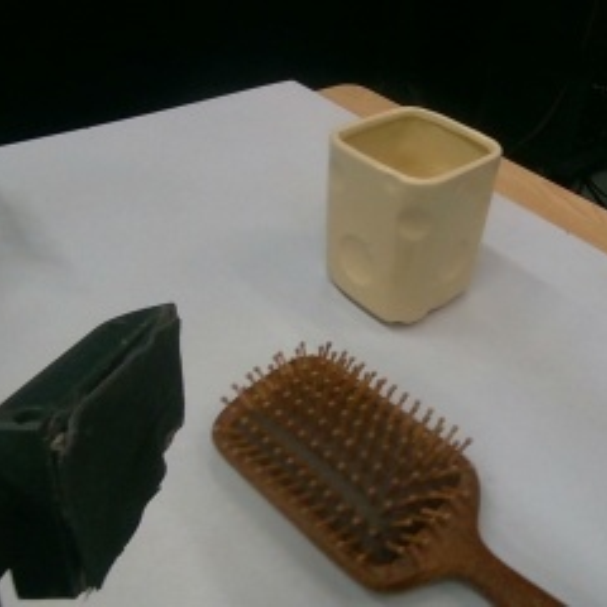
Input: A caption banner slides in from one edge of the photo. From which edge, bottom or top, must it come to cover the wooden hairbrush before the cup?
Output: bottom
Input: To slide the cup toward the centre of the photo, which side of it should you push on, left or right?
Output: right
